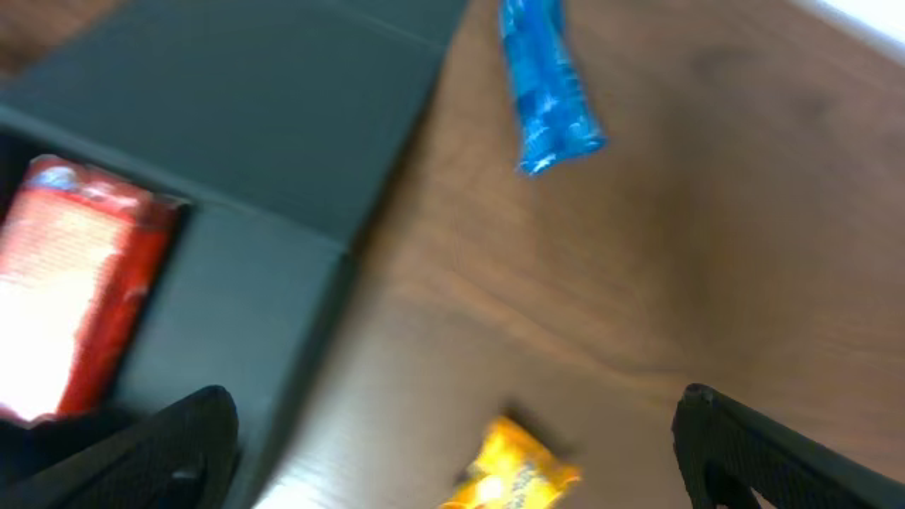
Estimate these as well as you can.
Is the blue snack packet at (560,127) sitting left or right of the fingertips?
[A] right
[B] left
[A]

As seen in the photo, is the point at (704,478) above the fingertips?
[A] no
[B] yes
[A]

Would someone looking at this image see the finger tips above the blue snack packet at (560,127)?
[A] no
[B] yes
[A]

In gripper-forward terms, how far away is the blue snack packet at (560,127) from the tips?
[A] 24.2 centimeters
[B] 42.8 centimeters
[A]

